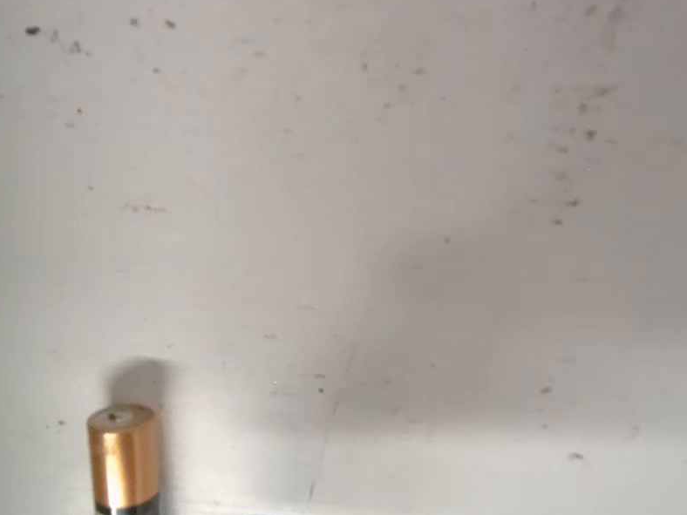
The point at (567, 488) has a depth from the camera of 5.1 inches.
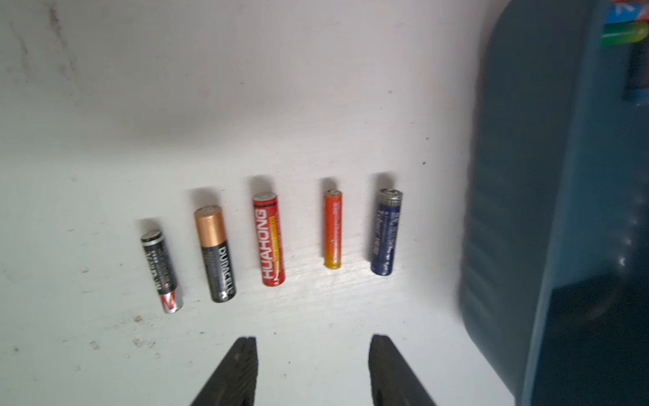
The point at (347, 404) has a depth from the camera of 8.5 inches.
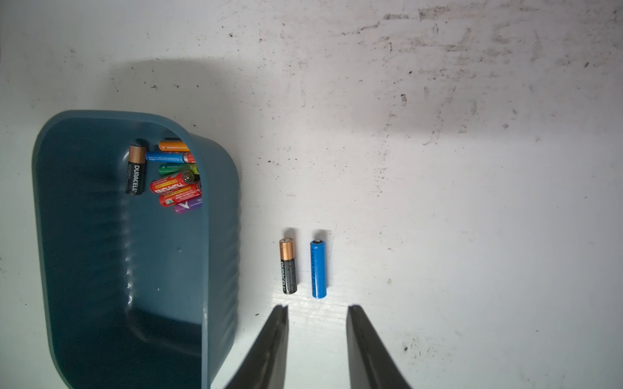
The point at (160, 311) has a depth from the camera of 9.8 inches.
